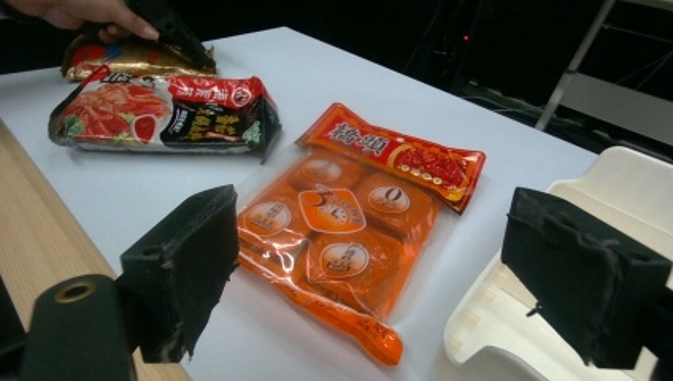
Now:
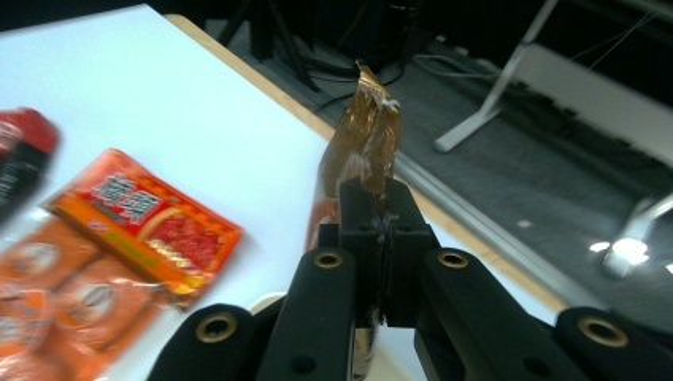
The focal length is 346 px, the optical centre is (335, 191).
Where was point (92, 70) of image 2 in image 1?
[272, 65]
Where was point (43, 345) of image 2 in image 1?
[370, 225]
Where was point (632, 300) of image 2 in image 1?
out of view
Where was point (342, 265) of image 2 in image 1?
on the gripper
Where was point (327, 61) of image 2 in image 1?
hidden
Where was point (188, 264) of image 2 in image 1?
[443, 182]
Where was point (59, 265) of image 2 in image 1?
[345, 175]
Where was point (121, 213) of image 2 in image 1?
[363, 149]
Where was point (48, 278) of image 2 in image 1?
[343, 183]
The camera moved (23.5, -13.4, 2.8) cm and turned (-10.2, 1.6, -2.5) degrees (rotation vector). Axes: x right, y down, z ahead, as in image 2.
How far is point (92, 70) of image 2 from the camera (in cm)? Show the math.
Match in image 1: (272, 65)
Lens distortion: small
With the camera's turn undone = (272, 65) rotated by (10.2, -1.6, 2.5) degrees = (263, -15)
Disparity in x = 263 − 92 = 171 px
Pixels from centre = 263 − 335 = -72 px
Depth = (focal length × move right − pixels from centre × move ahead) / disparity = (346 × 23.5 − (-72) × 2.8) / 171 = (8131 − (-201.6)) / 171 = 8332.6 / 171 = 48.7 cm
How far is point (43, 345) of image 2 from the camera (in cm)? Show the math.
Match in image 1: (370, 225)
Lens distortion: small
With the camera's turn undone = (370, 225) rotated by (10.2, -1.6, 2.5) degrees = (360, 165)
Disparity in x = 360 − 43 = 317 px
Pixels from centre = 360 − 335 = 25 px
Depth = (focal length × move right − pixels from centre × move ahead) / disparity = (346 × 23.5 − 25 × 2.8) / 317 = (8131 − 70) / 317 = 8061 / 317 = 25.4 cm
